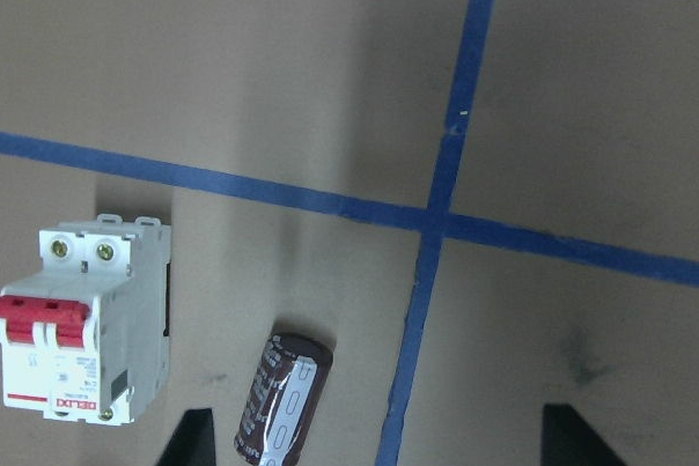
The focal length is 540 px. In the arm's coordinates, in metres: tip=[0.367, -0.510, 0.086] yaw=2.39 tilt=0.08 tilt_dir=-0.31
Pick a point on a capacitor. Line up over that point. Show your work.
Capacitor: pixel (294, 368)
Spot straight below the gripper: (372, 326)
Offset right in the image ≈ -0.032 m
Offset up in the image ≈ -0.010 m
Image right, in the arm's axes = (cos(yaw), sin(yaw)) = (cos(2.39), sin(2.39)) = (-0.731, 0.683)
Image up, in the arm's axes = (-sin(yaw), cos(yaw)) = (-0.683, -0.731)
Move = offset right × image right + offset up × image up = -0.032 × (-0.731, 0.683) + (-0.010) × (-0.683, -0.731) = (0.030, -0.015) m
Goal = tip + move = (0.367, -0.510) + (0.030, -0.015) = (0.397, -0.525) m
Distance to move = √(0.030² + (-0.015)²) = 0.034 m
Lined up before moving (within 0.02 m)? 0.034 ≥ 0.02, so no
